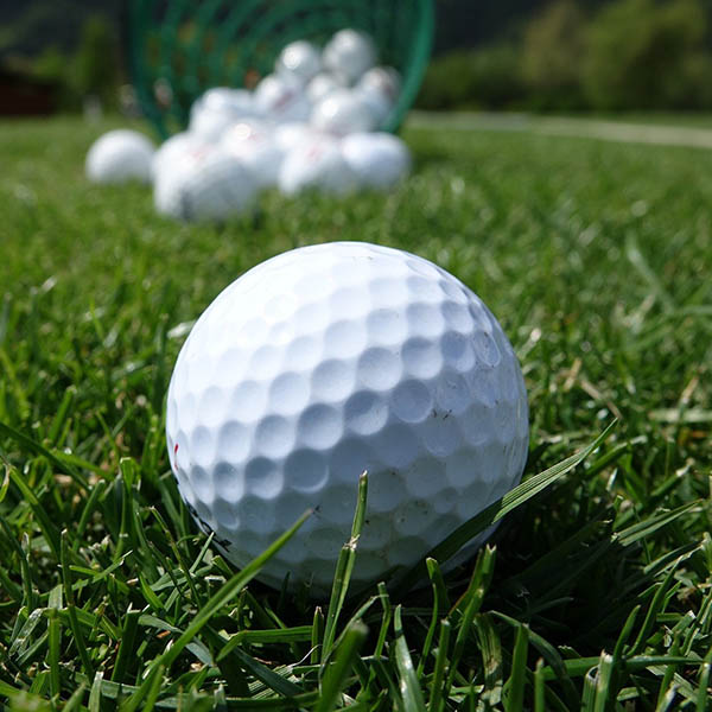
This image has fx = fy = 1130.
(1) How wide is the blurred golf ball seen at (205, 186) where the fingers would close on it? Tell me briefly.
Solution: Best guess: 4.2 cm.
